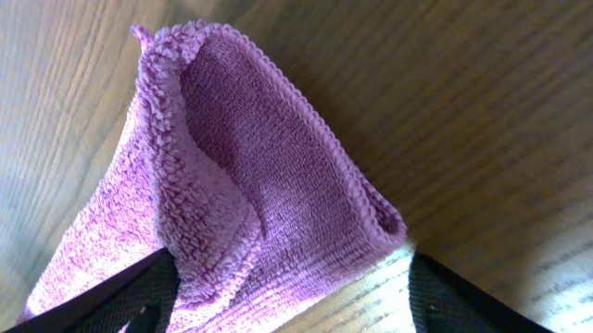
Question: what is distance of the surface at (233, 62) to the camera
Answer: About 3.4 in.

Question: What's the camera depth reading for the surface at (410, 132)?
Answer: About 3.5 in.

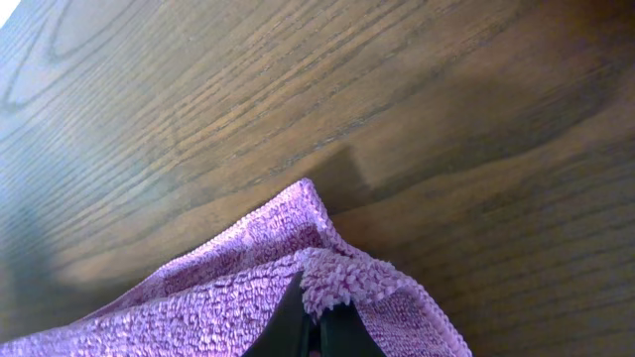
Question: what is distance of the surface at (606, 272) to the camera
Answer: About 3.4 in.

Question: What's the camera depth reading for the surface at (551, 240)?
Answer: About 3.6 in.

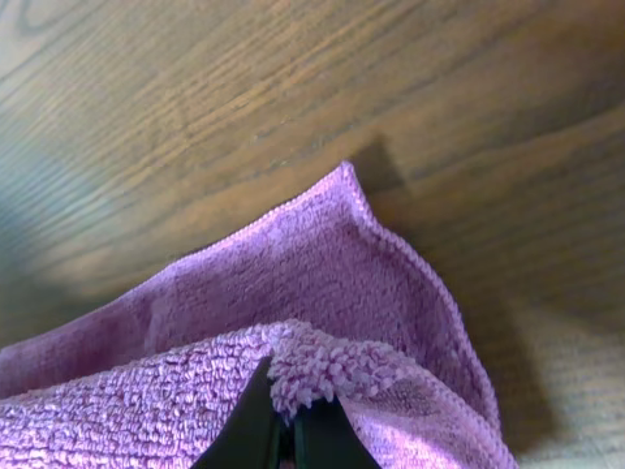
Question: what is distance of the surface at (152, 232) to the camera
Answer: About 8.3 in.

Question: What's the camera depth reading for the surface at (216, 103)?
Answer: About 7.8 in.

